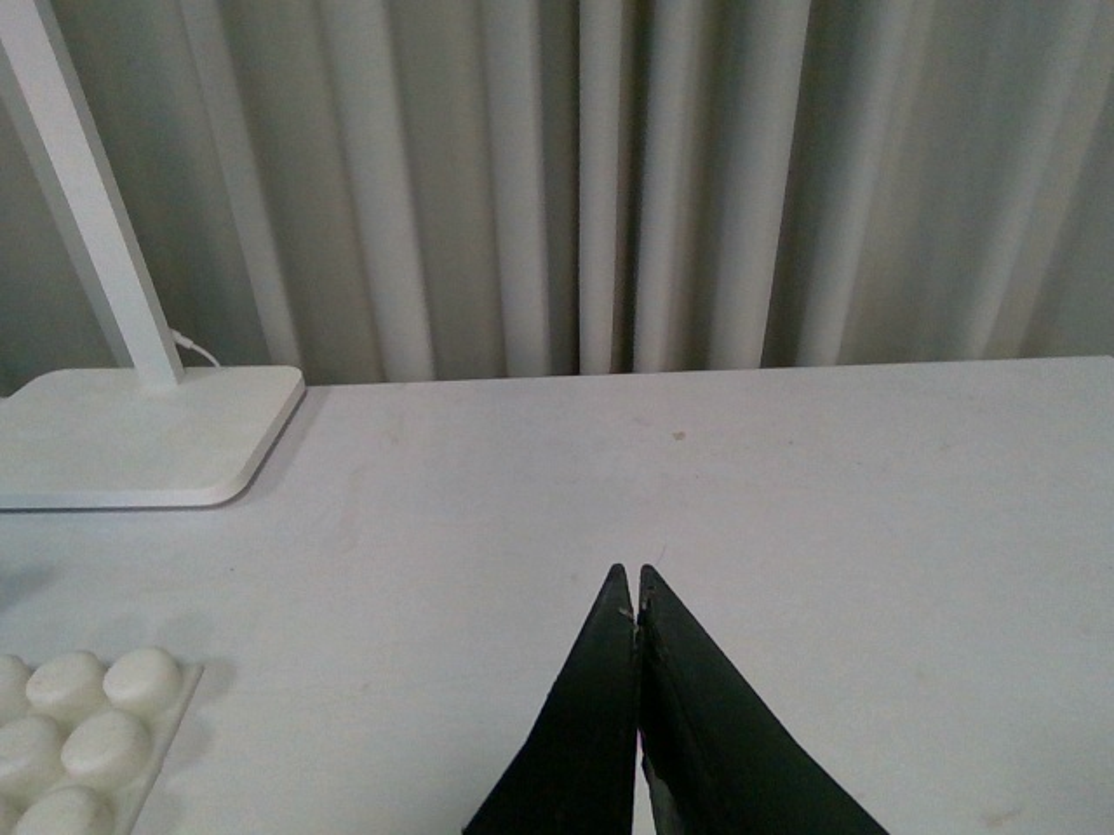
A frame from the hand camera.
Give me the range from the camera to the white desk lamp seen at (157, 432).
465 mm.
